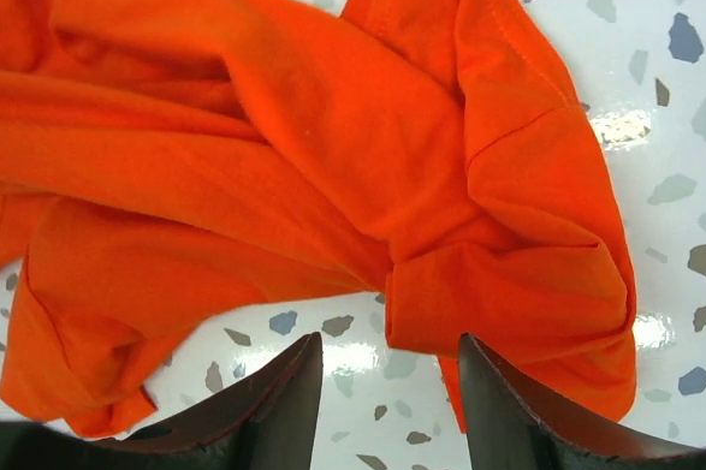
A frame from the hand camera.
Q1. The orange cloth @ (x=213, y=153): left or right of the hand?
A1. left

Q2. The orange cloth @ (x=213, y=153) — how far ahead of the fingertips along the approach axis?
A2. 0.094 metres

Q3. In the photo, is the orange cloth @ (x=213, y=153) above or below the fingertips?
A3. above

